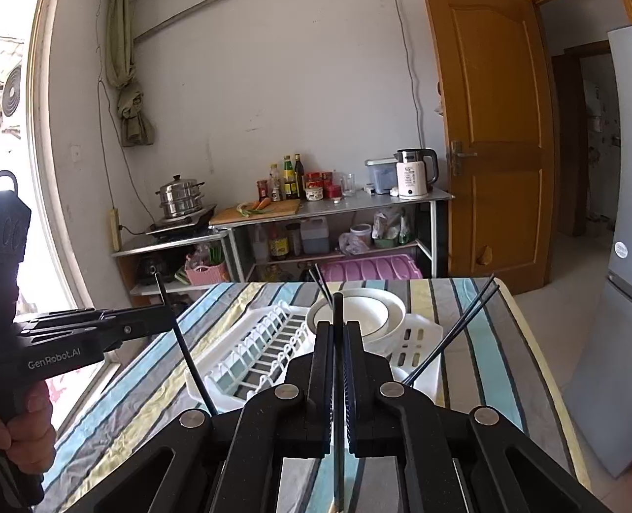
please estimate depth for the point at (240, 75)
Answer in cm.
145
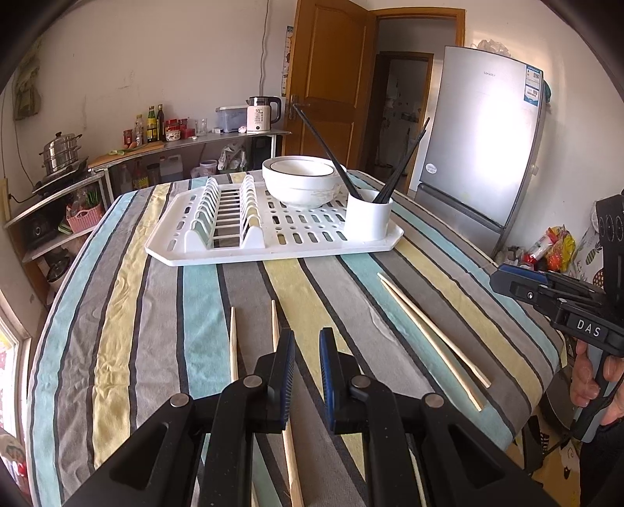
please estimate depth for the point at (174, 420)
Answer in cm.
5
